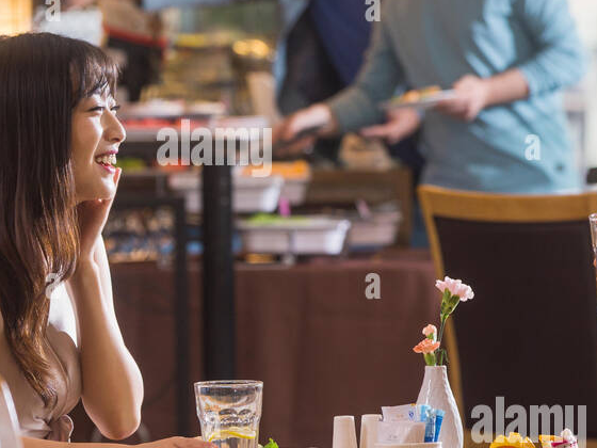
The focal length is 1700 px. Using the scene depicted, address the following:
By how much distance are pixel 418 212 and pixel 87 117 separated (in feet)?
8.46

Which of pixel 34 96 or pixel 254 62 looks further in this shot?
pixel 254 62

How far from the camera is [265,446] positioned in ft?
8.27

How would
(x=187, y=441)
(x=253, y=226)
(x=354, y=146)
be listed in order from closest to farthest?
1. (x=187, y=441)
2. (x=253, y=226)
3. (x=354, y=146)

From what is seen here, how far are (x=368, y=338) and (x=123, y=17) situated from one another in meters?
1.47

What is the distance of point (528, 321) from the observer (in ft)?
12.3

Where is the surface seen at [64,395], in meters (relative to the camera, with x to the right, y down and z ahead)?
(-0.36, 0.26, 2.58)

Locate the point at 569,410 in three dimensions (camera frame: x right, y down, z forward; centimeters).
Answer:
(59, 40, 373)

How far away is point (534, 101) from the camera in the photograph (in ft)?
15.3

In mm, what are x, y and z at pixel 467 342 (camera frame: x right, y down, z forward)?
(377, 266, 3825)

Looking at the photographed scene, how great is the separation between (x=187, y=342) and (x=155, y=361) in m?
0.16

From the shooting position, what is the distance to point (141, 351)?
14.5 ft

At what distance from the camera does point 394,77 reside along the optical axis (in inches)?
196

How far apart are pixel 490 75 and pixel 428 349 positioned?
2.41 meters

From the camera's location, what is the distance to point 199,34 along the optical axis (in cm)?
884

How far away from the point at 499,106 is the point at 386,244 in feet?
1.72

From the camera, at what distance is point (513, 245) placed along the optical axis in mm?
3730

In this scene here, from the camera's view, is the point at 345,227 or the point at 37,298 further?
the point at 345,227

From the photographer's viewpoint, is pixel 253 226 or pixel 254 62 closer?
pixel 253 226

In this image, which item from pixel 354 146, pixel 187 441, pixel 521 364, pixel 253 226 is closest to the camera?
pixel 187 441

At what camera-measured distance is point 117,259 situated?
4.49 metres

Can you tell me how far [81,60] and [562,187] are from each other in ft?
7.92

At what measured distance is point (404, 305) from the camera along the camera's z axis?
14.4ft
